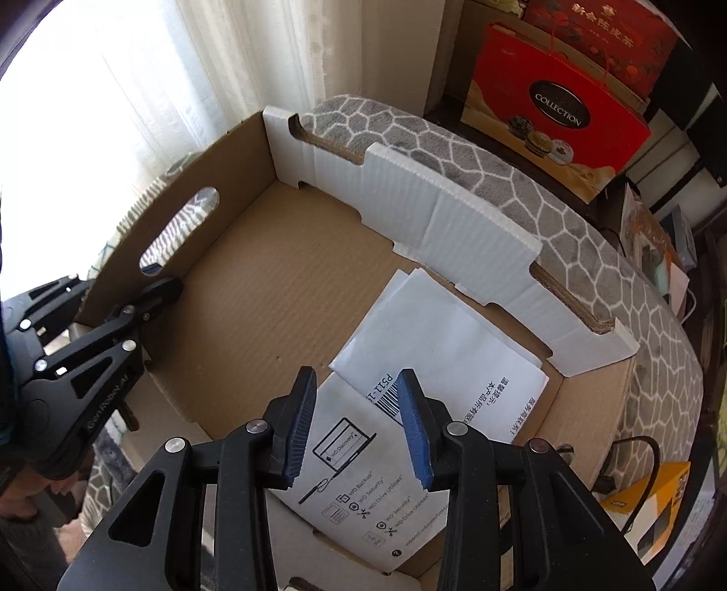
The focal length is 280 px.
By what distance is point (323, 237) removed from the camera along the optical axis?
171 mm

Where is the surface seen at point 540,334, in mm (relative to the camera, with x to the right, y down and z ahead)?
(104, 18, 133)

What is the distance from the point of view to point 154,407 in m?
0.113

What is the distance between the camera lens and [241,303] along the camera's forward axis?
160 millimetres

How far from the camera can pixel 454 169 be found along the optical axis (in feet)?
0.628

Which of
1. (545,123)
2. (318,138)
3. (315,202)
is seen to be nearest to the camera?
(318,138)

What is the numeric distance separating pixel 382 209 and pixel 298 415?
0.374 feet

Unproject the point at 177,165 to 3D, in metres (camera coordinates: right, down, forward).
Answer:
(-0.229, -0.175, 0.273)

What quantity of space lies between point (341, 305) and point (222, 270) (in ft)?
0.271

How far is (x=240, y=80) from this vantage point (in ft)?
0.758

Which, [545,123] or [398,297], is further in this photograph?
[545,123]

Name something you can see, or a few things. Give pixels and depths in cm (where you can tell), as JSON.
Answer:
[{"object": "red gift bag", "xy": [554, 118], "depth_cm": 31.7}, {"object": "yellow box", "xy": [649, 518]}, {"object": "printed white leaflet", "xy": [363, 477], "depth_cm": 12.3}]

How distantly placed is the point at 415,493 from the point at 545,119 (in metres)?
0.565

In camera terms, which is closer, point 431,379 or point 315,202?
point 431,379

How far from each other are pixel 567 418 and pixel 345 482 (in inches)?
4.96

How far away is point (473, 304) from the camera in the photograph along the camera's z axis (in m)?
0.155

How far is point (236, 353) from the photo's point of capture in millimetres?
151

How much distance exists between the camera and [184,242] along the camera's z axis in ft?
0.506
